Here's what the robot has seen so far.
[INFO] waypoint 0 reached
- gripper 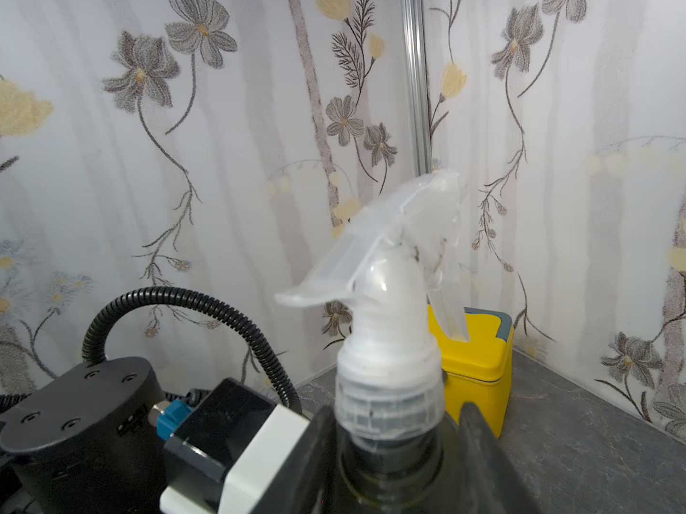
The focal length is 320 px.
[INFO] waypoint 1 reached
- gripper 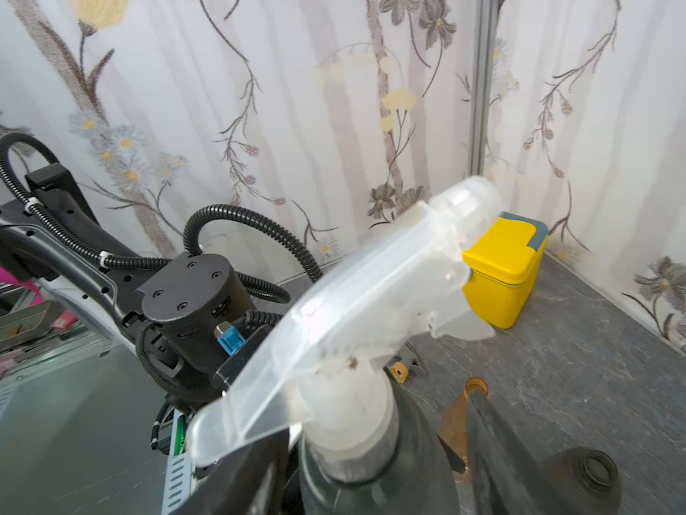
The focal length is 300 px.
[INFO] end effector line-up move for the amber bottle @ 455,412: 2.3 cm to the right / 1.1 cm up.
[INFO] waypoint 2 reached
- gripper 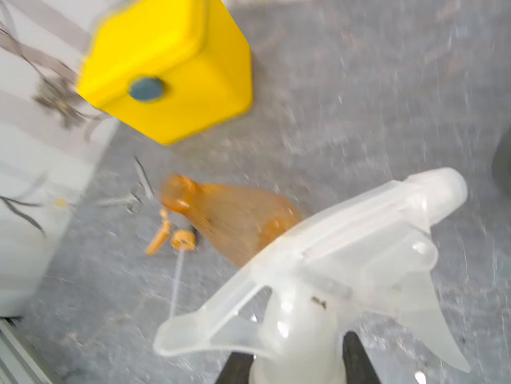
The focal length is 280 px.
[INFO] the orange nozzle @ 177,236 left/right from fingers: 17.2 cm to the left.
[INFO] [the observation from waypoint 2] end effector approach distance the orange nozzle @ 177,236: 27.1 cm.
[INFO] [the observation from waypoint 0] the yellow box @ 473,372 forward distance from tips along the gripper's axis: 30.5 cm.
